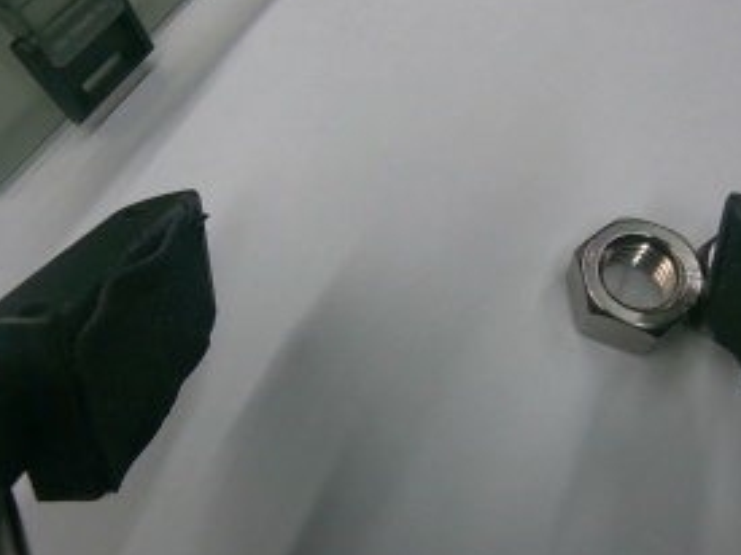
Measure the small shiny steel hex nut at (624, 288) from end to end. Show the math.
True span: about 2.4 cm
Opposite edges: (582, 331), (677, 236)
Apparent span = sqrt((677 - 582)^2 + (331 - 236)^2) = 134 px
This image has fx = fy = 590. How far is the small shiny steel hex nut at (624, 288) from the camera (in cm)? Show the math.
Distance = focal length * true span / apparent span = 590 * 2.4 / 134 = 10.6 cm
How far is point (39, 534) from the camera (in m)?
0.10
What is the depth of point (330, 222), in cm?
12.4
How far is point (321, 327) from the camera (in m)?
0.11
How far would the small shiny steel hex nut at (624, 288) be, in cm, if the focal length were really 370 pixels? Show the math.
Distance = focal length * true span / apparent span = 370 * 2.4 / 134 = 6.6 cm
